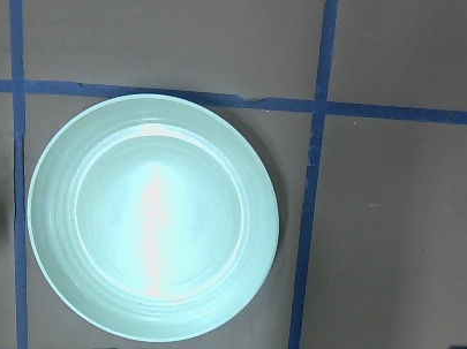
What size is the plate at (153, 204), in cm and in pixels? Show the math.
True span: about 19.8 cm
Opposite edges: (28, 218), (277, 218)
Apparent span = 277 - 28 = 249 px
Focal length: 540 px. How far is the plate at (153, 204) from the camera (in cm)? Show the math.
Distance from the camera = focal length * true span / apparent span = 540 * 19.8 / 249 = 42.9 cm
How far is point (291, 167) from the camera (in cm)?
43.2
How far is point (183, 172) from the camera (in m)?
0.430
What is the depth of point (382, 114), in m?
0.419
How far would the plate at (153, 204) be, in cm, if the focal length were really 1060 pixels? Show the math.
Distance from the camera = focal length * true span / apparent span = 1060 * 19.8 / 249 = 84.3 cm
